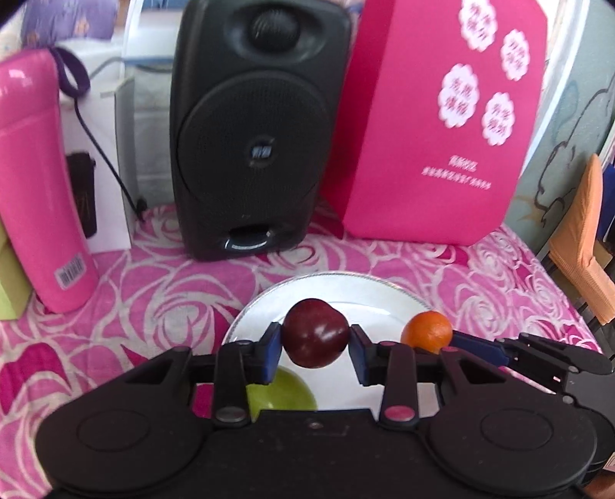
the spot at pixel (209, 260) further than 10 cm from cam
Yes
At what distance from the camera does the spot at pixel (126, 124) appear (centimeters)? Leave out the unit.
18.9
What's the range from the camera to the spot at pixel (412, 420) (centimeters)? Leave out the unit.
5.6
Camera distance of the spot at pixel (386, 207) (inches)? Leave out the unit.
11.1
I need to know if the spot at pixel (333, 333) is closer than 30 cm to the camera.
Yes
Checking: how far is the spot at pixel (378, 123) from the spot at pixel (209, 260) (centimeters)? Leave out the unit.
18.9
